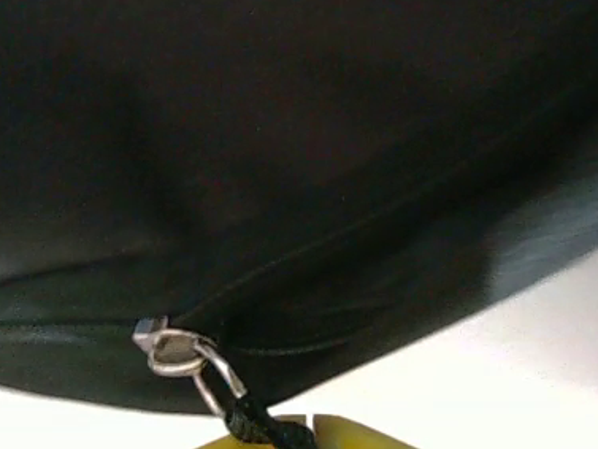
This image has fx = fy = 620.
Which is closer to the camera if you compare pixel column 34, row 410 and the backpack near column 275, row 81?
backpack near column 275, row 81
